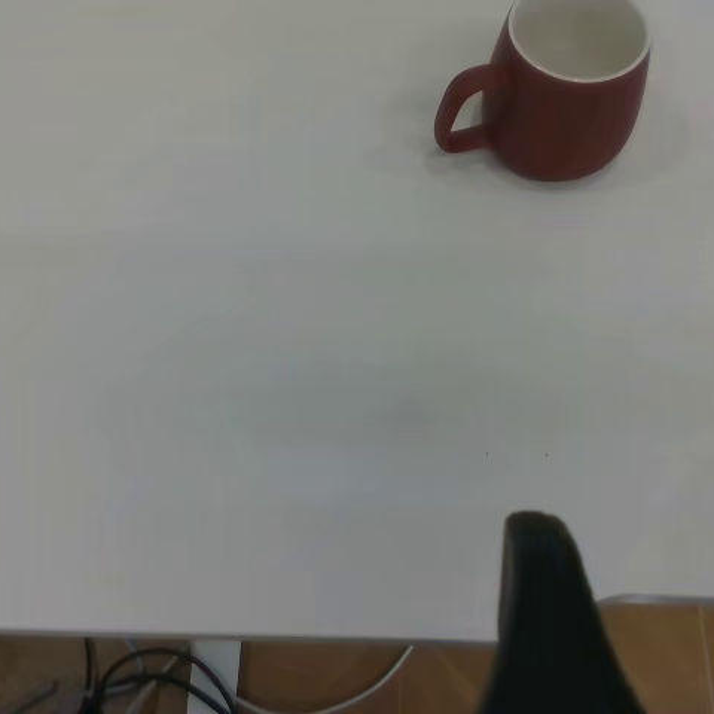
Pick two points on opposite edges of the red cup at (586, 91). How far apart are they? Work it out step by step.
True size ≈ 8.6 cm
Opposite edges: (491, 61), (638, 108)
Size in pixels = √((638 - 491)² + (108 - 61)²) = 154 px
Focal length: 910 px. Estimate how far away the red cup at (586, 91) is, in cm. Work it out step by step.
Depth = focal length × true size / size in pixels = 910 × 8.6 / 154 = 50.8 cm
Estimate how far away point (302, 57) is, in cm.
60.0
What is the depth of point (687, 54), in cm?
60.2
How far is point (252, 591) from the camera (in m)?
0.445
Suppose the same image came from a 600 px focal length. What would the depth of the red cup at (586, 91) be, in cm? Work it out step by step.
Depth = focal length × true size / size in pixels = 600 × 8.6 / 154 = 33.5 cm
